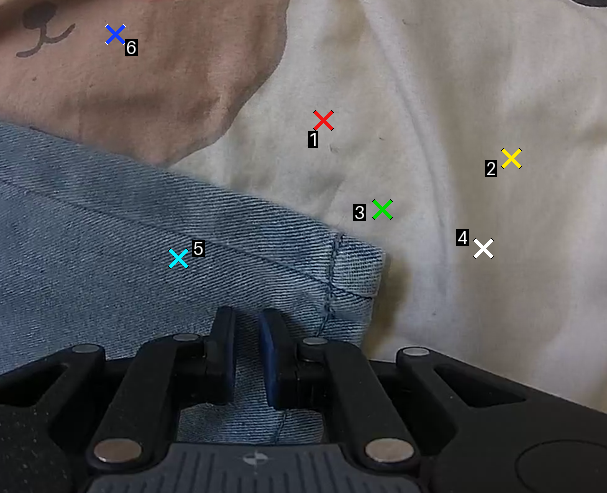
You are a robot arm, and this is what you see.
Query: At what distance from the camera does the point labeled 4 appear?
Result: 132 millimeters.
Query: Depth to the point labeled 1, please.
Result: 130 millimeters.
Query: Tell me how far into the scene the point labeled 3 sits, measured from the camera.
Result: 130 millimeters.
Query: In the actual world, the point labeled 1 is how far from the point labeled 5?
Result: 58 millimeters.
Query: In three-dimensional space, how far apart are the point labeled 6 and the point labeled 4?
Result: 143 millimeters.
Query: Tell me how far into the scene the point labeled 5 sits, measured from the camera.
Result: 131 millimeters.
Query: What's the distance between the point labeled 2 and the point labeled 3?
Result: 42 millimeters.
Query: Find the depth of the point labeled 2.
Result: 125 millimeters.
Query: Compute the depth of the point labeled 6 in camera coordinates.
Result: 141 millimeters.
